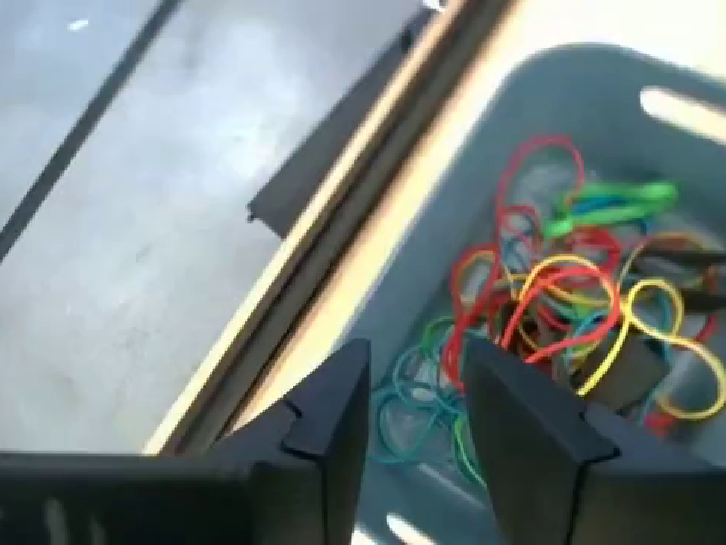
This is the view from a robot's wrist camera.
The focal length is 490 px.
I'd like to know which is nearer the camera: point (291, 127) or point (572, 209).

Point (572, 209), I think.

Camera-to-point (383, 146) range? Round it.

Its depth is about 28cm.

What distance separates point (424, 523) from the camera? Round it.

I'd say 20cm.

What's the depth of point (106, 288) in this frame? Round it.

126cm.

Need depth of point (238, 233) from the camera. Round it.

Approximately 120cm.

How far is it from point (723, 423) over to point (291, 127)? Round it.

approx 119cm

